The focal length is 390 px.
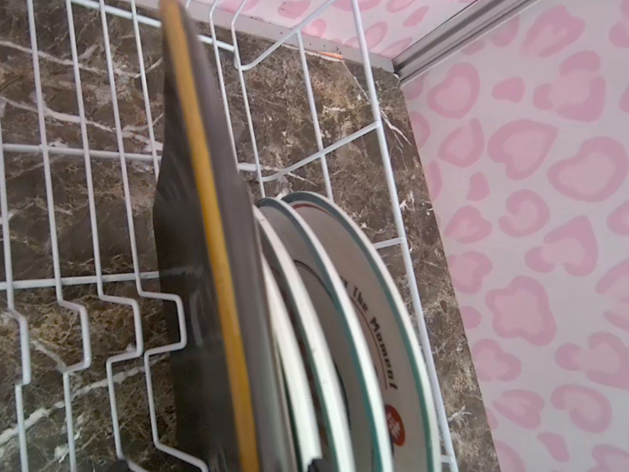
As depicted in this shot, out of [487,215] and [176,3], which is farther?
[487,215]

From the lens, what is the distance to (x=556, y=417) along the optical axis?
2.045ft

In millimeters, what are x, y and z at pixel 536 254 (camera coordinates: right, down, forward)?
(287, 26, 624)

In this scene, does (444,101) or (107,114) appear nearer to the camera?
(107,114)

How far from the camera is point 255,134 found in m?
0.39

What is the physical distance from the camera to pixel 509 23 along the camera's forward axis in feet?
2.03

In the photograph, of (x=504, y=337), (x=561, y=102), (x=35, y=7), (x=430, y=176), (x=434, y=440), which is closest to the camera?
(x=434, y=440)

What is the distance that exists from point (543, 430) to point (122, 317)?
62.0 cm

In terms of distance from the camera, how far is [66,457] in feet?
0.67

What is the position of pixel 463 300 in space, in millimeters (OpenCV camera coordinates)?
(219, 96, 683)

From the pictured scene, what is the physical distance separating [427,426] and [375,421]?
0.03 meters

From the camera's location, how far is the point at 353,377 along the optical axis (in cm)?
13.8

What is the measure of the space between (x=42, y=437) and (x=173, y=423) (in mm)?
88

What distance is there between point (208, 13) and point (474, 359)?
59.5 cm

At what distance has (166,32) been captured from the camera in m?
0.08

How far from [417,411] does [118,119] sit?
0.27m

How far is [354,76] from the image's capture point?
548 millimetres

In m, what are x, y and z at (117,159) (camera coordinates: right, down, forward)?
(-0.149, -0.054, 0.273)

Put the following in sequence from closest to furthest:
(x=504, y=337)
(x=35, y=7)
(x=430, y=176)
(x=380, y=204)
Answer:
(x=35, y=7) < (x=380, y=204) < (x=504, y=337) < (x=430, y=176)

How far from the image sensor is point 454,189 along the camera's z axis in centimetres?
67.8

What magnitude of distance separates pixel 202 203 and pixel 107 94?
271 mm

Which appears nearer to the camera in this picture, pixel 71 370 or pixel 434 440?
pixel 434 440

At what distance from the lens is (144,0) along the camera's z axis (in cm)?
33.4
